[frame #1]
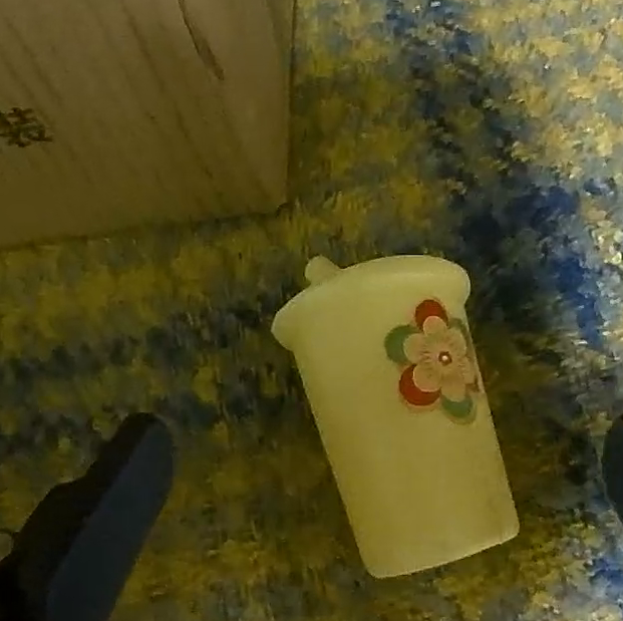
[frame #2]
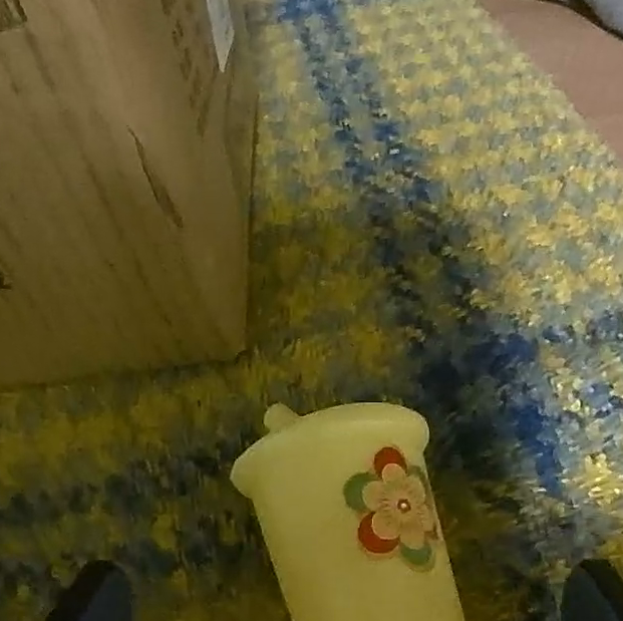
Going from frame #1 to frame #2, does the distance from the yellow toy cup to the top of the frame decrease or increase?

Increase.

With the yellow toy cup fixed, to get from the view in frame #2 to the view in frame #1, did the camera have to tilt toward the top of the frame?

No.

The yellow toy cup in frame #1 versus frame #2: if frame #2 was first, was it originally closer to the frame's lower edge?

Yes.

